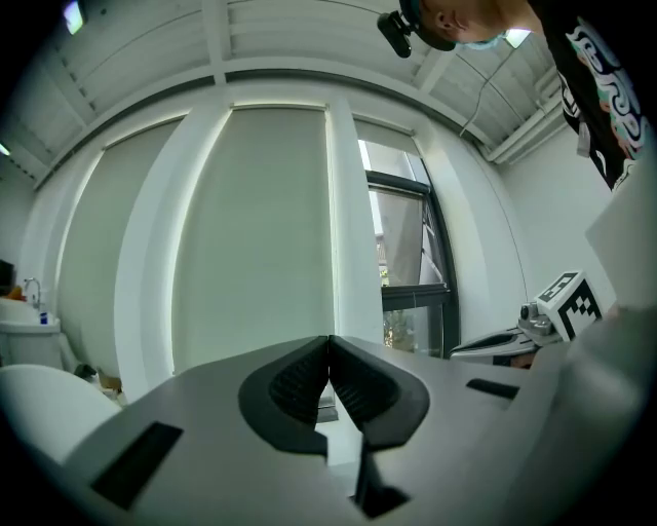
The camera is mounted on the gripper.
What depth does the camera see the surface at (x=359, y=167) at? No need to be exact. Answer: It's about 64 cm away.
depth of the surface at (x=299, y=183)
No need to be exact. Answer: Somewhere near 79 cm.
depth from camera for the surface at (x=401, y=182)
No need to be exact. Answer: Its depth is about 101 cm.
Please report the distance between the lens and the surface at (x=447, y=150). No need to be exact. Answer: 87 cm from the camera.
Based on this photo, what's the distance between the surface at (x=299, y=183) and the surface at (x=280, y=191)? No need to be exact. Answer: It's about 11 cm.
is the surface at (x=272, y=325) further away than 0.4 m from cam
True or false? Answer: true
